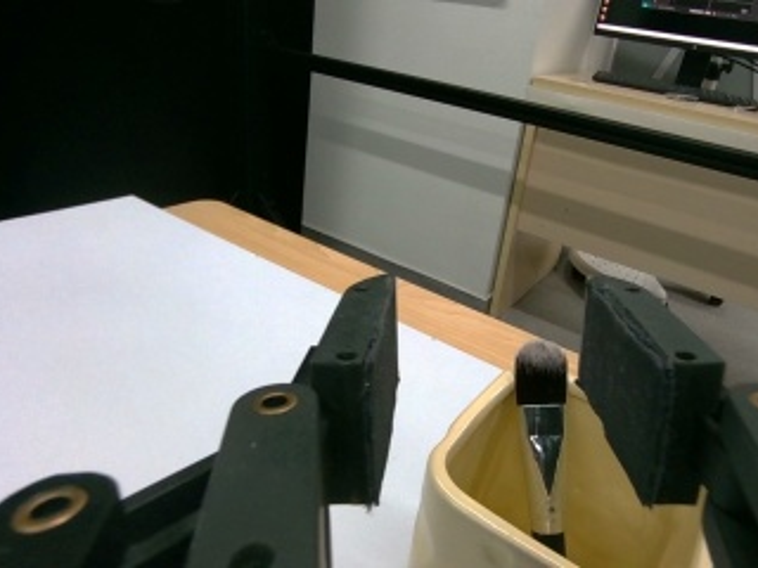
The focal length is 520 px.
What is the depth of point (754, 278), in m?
1.206
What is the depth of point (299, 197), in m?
1.778
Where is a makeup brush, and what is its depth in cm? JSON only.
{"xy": [541, 363], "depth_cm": 18.9}
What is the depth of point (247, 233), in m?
0.575
